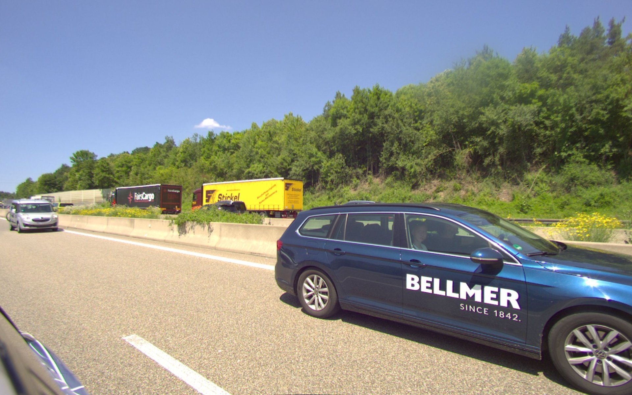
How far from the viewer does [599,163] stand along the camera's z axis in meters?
26.9

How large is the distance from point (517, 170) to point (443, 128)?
321 inches

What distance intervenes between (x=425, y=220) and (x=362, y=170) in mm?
38831

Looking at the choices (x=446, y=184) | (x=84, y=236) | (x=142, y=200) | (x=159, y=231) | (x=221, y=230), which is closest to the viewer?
(x=221, y=230)

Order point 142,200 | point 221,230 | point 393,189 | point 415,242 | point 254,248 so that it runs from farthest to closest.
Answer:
point 142,200 > point 393,189 > point 221,230 > point 254,248 > point 415,242

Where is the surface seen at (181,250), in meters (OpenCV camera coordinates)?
(-4.25, 1.71, 10.80)

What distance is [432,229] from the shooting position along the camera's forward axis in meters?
3.33

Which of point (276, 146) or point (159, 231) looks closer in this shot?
point (159, 231)

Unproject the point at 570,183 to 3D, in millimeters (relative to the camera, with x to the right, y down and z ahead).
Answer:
(20773, -1000, 26277)

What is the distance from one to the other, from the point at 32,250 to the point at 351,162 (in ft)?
121

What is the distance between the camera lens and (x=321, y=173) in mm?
44417

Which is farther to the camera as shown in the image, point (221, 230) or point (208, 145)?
point (208, 145)

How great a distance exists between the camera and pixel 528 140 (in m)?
30.4

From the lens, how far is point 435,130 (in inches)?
1489

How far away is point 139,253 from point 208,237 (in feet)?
6.82

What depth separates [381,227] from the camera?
4087 mm

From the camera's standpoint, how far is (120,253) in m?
10.2

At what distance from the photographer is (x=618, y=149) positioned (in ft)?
85.8

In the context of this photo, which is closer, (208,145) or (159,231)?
(159,231)

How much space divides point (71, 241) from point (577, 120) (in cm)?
3505

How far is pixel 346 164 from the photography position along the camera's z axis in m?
44.0

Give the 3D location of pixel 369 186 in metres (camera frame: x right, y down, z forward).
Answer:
(7.21, -1.21, 40.88)

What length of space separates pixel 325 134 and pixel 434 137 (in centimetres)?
1499
